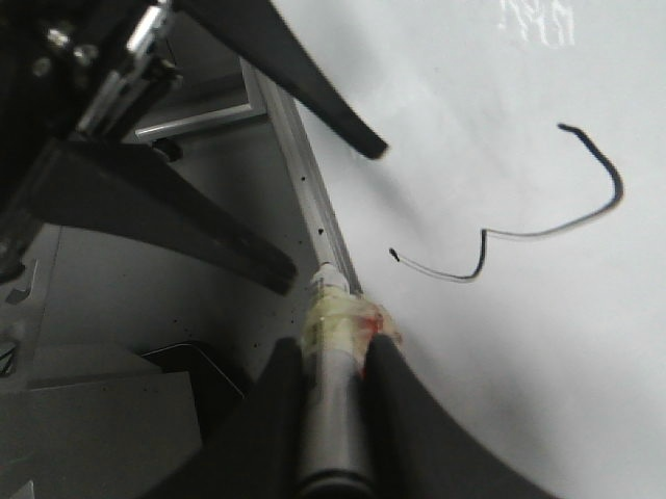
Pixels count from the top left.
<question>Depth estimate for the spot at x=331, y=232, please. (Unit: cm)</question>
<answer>I'd estimate 27.0 cm.</answer>
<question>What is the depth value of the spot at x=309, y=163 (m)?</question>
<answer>Somewhere near 0.285 m.</answer>
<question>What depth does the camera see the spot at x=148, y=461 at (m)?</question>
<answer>Its depth is about 0.685 m.</answer>
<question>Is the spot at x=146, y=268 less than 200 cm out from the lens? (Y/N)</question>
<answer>Y</answer>
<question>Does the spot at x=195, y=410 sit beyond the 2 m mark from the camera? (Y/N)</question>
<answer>N</answer>
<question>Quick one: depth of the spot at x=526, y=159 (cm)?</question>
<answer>Estimated at 20.3 cm.</answer>
